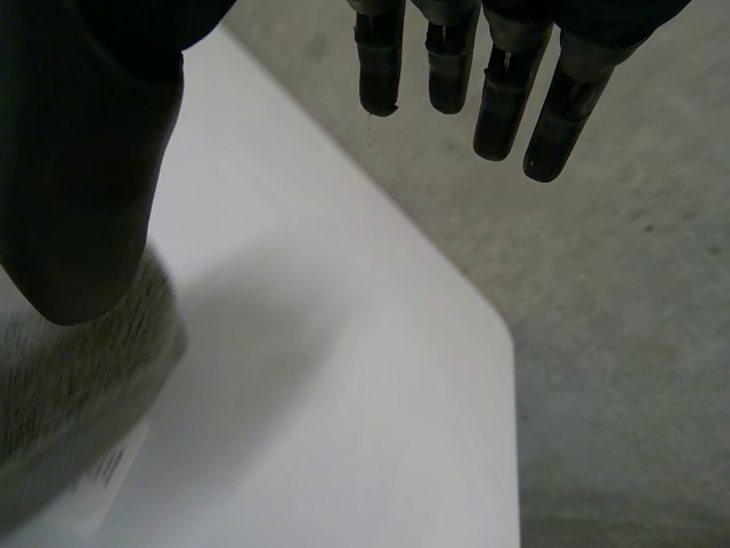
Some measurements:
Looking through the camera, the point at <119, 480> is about 18 cm away.
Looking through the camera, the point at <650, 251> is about 55 cm away.
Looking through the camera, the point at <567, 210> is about 55 cm away.
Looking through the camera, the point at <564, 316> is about 61 cm away.
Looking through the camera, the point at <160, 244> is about 28 cm away.
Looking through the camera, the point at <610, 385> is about 63 cm away.
